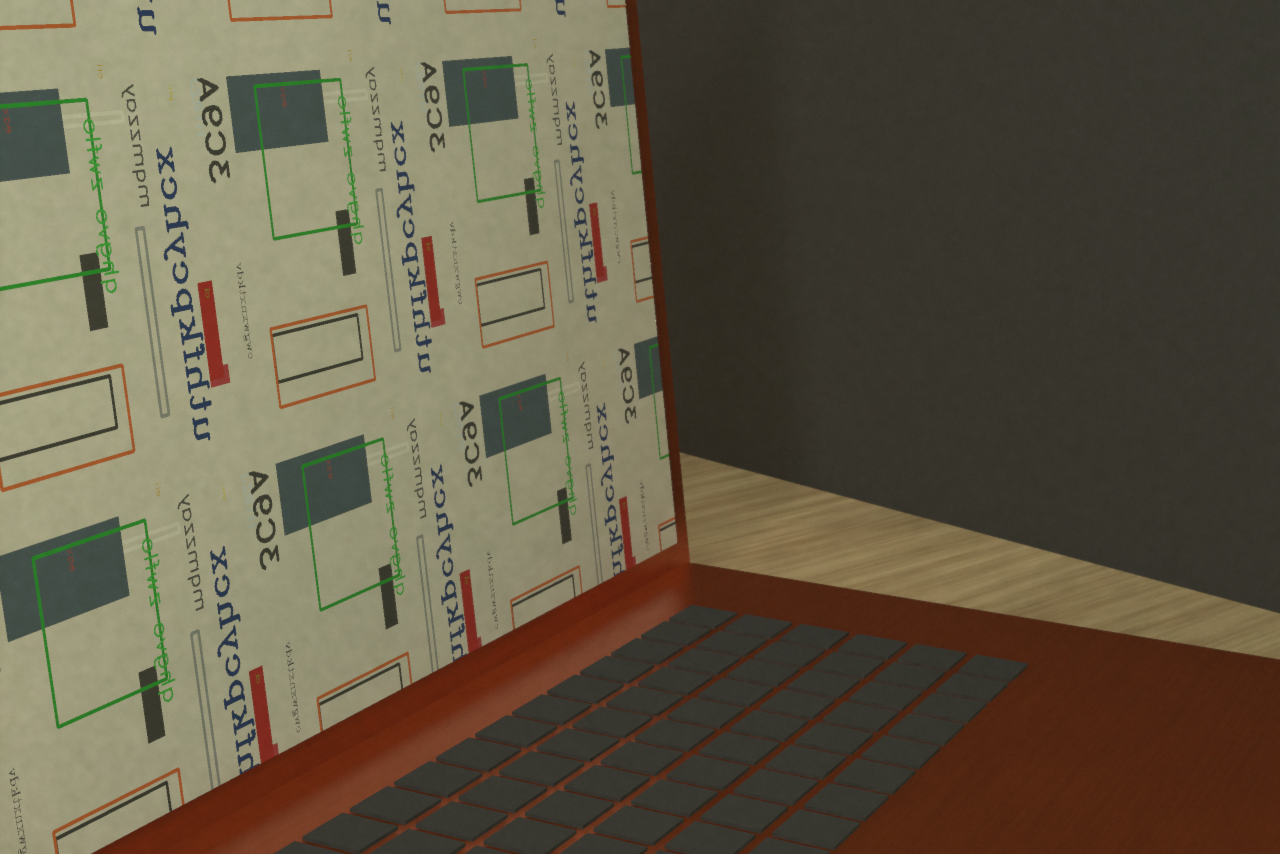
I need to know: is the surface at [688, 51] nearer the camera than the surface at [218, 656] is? no
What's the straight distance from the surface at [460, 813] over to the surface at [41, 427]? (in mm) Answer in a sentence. The segment joining the surface at [460, 813] and the surface at [41, 427] has a length of 138 millimetres.
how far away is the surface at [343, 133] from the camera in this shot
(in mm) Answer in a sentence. From where the picture was taken, the surface at [343, 133] is about 547 millimetres away.
